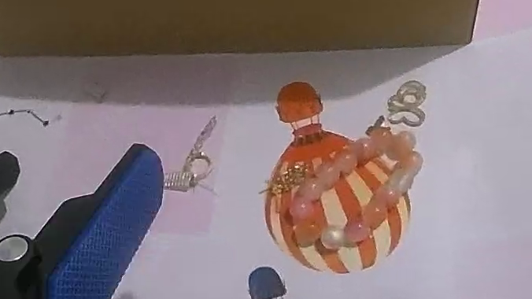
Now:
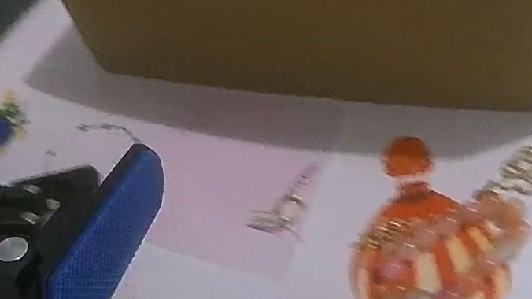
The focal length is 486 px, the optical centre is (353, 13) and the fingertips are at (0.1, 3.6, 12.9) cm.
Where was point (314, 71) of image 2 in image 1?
[201, 29]
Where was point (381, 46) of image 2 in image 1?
[260, 0]
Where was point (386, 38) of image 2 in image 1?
out of view
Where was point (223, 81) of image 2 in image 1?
[117, 49]
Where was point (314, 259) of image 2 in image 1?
[231, 210]
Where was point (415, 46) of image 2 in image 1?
out of view
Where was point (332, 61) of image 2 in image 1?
[216, 19]
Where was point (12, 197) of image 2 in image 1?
out of view
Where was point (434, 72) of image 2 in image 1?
[313, 19]
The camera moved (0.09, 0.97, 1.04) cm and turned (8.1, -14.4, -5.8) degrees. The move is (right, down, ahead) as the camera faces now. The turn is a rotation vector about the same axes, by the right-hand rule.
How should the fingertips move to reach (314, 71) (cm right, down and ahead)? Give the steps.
Same point in image 1: (201, 29)
Lens distortion: small
Corrected for the turn = (201, 29) rotated by (-8.1, 14.4, 5.8) degrees = (323, 88)
Disparity in y = 88 − 71 = 17 px
Pixels from centre = 88 − 13 = 75 px
Depth = (focal length × move down − pixels from centre × move ahead) ÷ disparity = (486 × 0.97 − 75 × 1.04) ÷ 17 = (471.42 − 78) ÷ 17 = 393.42 ÷ 17 = 23.1 cm
Right of the camera = (x − centre x) × depth ÷ focal length = (314 − 353) × 23.1 ÷ 486 = -1.9 cm
Down from the camera = (y − centre y) × depth ÷ focal length = (71 − 13) × 23.1 ÷ 486 = 2.8 cm
From the fingertips = (right, down, depth) − fingertips = (-1.9, 2.8, 23.1) − (0.1, 3.6, 12.9) = (-2.0, -0.8, 10.2) cm
Between the fingers? no
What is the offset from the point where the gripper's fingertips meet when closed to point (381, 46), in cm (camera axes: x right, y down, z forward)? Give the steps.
Same point in image 1: (260, 0)
Lens distortion: small
Corrected for the turn = (260, 0) rotated by (-8.1, 14.4, 5.8) degrees = (381, 66)
Disparity in y = 66 − 46 = 20 px
Pixels from centre = 66 − 13 = 53 px
Depth = (focal length × move down − pixels from centre × move ahead) ÷ disparity = (486 × 0.97 − 53 × 1.04) ÷ 20 = (471.42 − 55.12) ÷ 20 = 416.3 ÷ 20 = 20.8 cm
Right of the camera = (x − centre x) × depth ÷ focal length = (381 − 353) × 20.8 ÷ 486 = 1.2 cm
Down from the camera = (y − centre y) × depth ÷ focal length = (46 − 13) × 20.8 ÷ 486 = 1.4 cm
From the fingertips = (right, down, depth) − fingertips = (1.2, 1.4, 20.8) − (0.1, 3.6, 12.9) = (1.1, -2.2, 7.9) cm
Between the fingers? no
